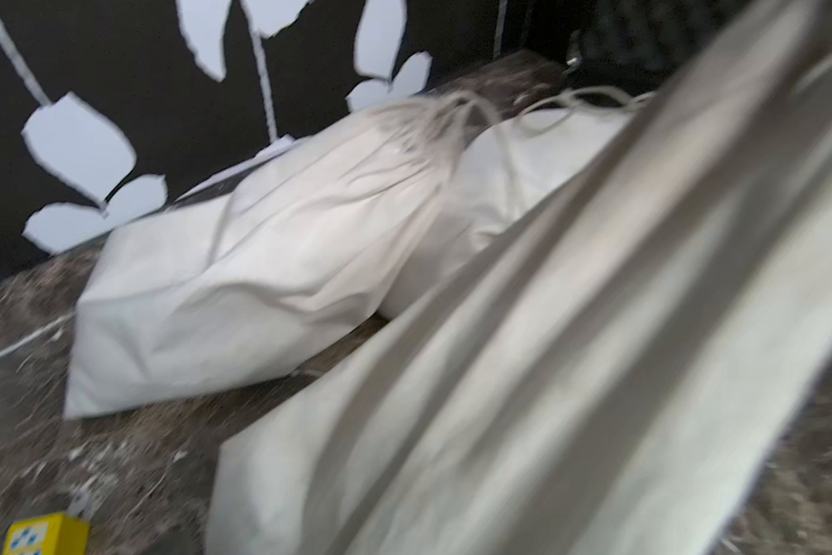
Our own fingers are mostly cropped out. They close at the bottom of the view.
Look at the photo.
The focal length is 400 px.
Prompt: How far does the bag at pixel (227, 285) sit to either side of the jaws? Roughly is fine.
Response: left: 8 cm

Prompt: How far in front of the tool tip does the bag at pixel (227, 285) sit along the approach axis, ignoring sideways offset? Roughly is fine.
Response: 14 cm

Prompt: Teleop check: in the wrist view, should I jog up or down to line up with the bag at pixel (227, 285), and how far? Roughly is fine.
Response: up: 1 cm

